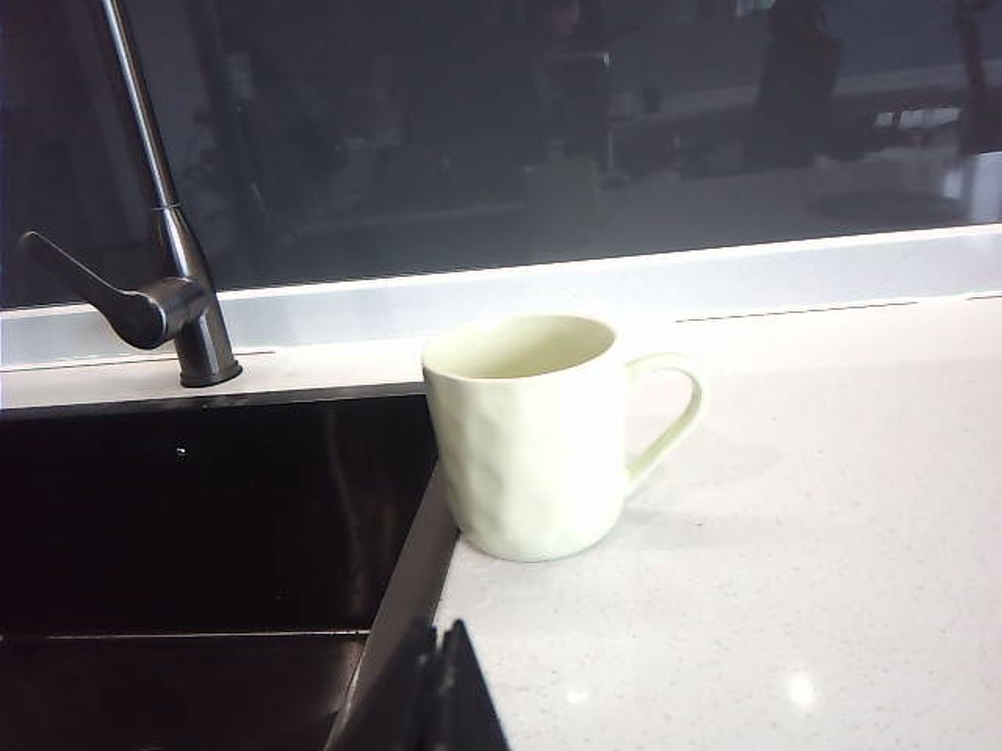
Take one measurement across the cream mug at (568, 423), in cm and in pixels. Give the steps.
Physical size ≈ 10.8 cm
Endpoints: (551, 314), (588, 545)
Size in pixels = √((588 - 551)² + (545 - 314)²) = 234 px
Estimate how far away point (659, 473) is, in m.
0.38
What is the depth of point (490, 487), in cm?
28.9
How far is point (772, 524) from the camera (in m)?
0.33
